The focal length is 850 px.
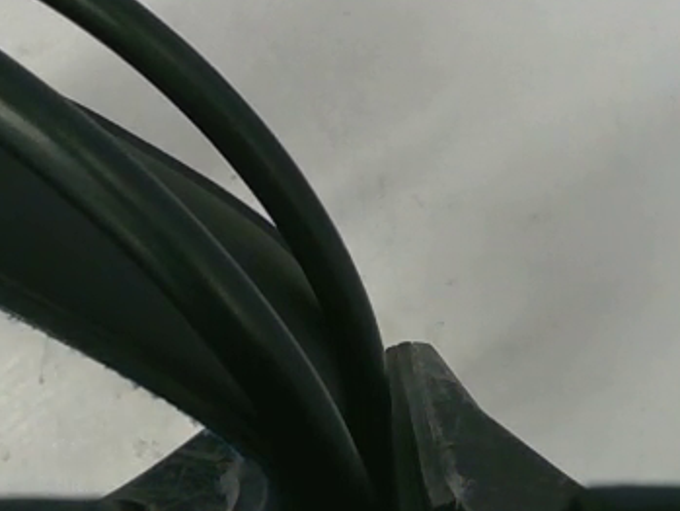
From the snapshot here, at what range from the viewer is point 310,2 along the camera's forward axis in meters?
0.365

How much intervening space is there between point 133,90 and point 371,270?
0.418ft

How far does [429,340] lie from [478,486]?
0.946ft

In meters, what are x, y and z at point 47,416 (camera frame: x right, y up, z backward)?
(-0.125, -0.069, -0.368)

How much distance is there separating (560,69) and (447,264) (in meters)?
0.099

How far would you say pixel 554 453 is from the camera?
368 millimetres

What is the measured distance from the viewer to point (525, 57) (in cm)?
36.5

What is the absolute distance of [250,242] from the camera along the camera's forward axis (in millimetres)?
106

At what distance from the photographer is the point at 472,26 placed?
1.198 feet

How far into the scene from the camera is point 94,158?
0.263 feet

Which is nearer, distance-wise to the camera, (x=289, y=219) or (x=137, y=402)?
(x=289, y=219)

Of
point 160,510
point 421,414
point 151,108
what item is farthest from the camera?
point 151,108

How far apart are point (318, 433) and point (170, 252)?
0.025 meters

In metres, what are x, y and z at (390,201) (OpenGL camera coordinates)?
(0.022, 0.023, -0.366)

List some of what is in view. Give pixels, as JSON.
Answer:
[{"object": "band", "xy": [43, 155]}]

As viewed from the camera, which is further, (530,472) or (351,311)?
(351,311)

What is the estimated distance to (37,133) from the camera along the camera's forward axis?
0.079m

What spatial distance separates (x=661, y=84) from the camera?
366 millimetres
